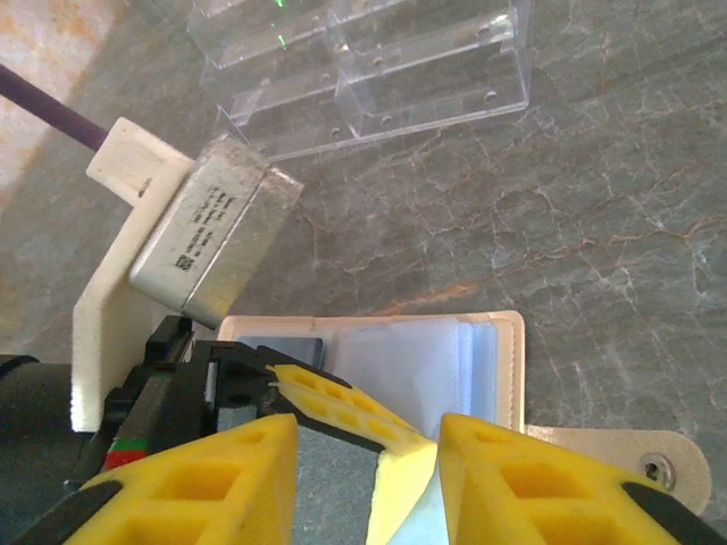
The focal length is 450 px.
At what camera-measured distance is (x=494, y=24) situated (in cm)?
23.0

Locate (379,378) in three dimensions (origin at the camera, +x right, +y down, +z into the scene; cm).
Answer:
(0.5, 4.7, 18.9)

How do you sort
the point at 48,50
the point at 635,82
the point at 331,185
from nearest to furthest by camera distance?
the point at 635,82 → the point at 331,185 → the point at 48,50

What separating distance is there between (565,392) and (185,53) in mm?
481

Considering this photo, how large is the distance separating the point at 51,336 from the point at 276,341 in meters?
0.230

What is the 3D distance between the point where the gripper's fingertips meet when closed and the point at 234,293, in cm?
4.8

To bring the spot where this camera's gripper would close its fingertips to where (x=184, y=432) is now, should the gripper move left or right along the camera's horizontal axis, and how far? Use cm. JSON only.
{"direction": "left", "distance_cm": 4.1}

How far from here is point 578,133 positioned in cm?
20.1

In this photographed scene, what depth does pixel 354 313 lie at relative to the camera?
217 mm

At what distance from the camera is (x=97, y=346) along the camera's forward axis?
0.100 m

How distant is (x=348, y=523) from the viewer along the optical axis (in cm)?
12.4

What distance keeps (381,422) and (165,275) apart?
83mm

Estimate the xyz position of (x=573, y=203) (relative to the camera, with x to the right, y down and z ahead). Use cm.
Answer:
(8.7, -2.8, 18.8)

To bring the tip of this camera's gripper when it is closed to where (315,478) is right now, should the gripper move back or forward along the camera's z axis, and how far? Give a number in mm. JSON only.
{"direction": "forward", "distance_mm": 25}

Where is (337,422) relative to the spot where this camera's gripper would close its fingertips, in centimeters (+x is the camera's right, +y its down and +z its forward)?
(-0.9, 1.0, 3.7)

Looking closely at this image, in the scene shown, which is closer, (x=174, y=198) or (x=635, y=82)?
(x=174, y=198)

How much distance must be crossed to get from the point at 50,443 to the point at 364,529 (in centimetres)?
8.5

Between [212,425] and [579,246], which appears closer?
[212,425]

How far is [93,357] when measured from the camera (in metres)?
0.102

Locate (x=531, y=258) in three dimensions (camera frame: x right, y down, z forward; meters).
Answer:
(0.068, -0.004, 0.186)

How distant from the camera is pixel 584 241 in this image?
0.179m

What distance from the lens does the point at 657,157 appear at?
179 mm

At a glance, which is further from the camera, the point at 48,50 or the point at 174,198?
the point at 48,50

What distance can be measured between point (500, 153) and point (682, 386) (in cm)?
12.6

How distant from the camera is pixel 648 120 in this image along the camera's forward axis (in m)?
0.188

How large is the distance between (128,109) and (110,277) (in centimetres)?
45.2

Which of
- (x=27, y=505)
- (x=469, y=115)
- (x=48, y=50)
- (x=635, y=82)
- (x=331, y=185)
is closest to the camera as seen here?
(x=27, y=505)
